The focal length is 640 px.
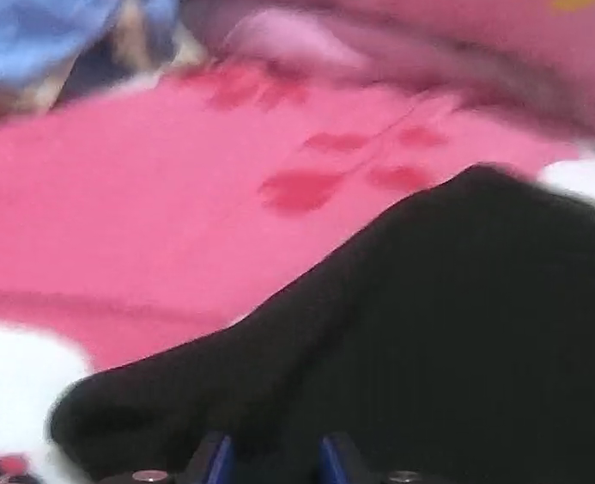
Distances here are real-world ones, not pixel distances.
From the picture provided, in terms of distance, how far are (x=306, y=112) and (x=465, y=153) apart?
136 millimetres

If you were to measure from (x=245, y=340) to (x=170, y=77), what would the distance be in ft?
1.454

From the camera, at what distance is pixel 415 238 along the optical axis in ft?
0.861

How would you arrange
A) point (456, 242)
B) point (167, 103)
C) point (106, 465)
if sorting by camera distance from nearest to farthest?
point (106, 465) → point (456, 242) → point (167, 103)

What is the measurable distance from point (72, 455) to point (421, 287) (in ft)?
0.452

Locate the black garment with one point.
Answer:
(564, 389)

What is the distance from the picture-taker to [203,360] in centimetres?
17.5

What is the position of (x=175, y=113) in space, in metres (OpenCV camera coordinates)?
(-0.094, -0.101, 0.491)

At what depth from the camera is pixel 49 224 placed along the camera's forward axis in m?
0.314

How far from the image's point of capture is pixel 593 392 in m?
0.195

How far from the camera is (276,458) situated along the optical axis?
148mm

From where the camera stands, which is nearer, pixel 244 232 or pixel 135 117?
pixel 244 232

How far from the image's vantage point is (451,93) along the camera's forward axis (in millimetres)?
558

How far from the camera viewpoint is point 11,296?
255 mm

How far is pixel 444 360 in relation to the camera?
0.202 meters

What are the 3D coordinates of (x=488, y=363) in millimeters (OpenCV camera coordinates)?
(64, 39, 204)

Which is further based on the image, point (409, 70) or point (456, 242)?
point (409, 70)

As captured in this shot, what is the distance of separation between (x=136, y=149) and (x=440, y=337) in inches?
10.71
